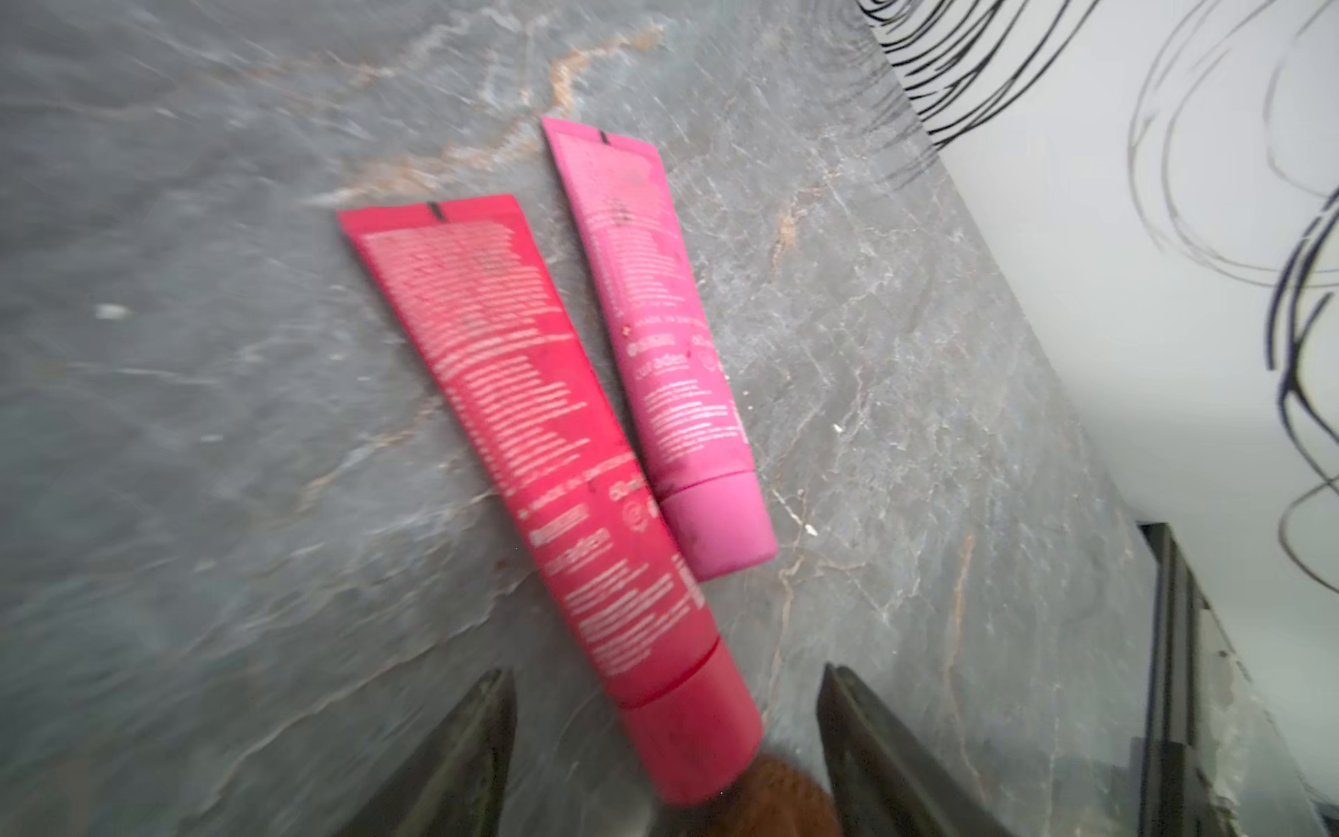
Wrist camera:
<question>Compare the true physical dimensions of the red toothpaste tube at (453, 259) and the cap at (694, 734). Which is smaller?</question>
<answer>The cap.</answer>
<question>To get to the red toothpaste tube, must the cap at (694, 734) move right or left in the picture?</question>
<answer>Left.</answer>
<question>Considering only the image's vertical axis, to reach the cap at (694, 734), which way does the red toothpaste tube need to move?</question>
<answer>Down.</answer>
